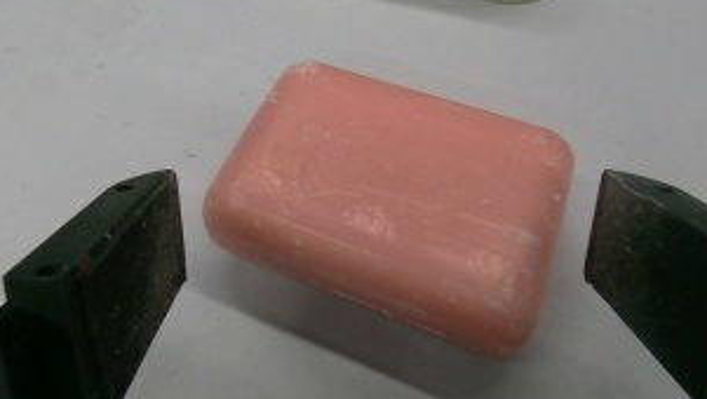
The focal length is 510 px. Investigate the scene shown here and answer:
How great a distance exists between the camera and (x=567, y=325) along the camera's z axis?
0.127m

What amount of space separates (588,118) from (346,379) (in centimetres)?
10.5

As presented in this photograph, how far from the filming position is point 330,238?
0.358 feet

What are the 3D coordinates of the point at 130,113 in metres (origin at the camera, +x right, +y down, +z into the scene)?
(-0.072, -0.028, 0.162)

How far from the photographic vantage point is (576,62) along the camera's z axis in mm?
166

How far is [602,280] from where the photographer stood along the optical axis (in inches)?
3.68

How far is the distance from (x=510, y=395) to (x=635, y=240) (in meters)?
0.053

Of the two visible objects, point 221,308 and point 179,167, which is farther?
point 179,167

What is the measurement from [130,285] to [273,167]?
4.8 centimetres

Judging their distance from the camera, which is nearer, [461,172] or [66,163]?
[461,172]

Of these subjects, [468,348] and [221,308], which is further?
[221,308]

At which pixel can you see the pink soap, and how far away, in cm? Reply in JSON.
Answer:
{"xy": [391, 205], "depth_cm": 11.2}

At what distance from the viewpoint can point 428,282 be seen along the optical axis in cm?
10.4

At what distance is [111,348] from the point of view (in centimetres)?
7.0

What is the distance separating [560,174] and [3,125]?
168mm

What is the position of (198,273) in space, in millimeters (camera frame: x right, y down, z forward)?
(-41, 20, 136)

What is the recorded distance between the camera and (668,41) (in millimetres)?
170

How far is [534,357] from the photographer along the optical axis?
0.124m
